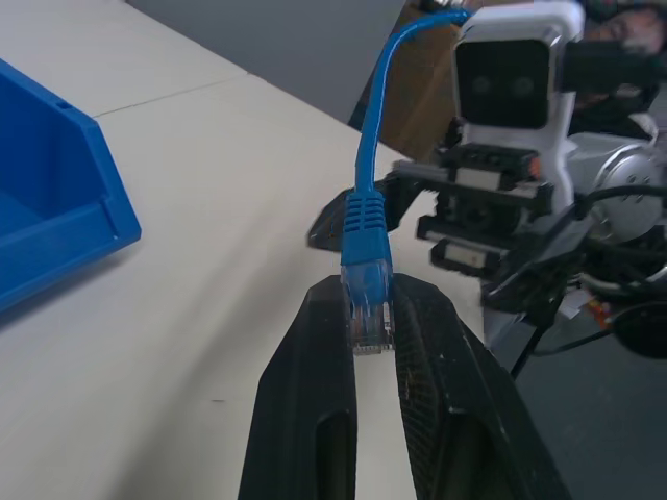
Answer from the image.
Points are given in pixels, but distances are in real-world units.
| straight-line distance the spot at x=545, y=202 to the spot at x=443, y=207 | 5 cm |
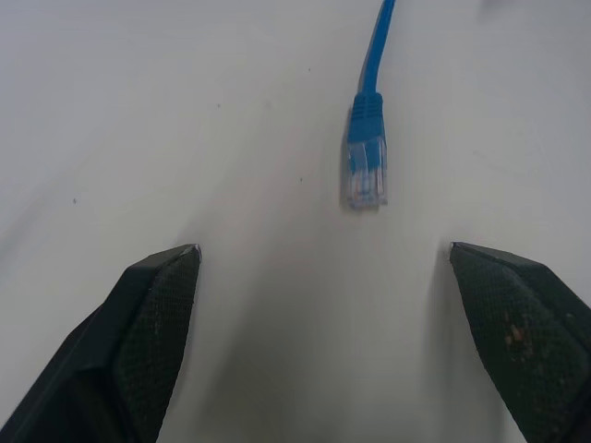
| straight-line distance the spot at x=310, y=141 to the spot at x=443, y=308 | 6 cm |
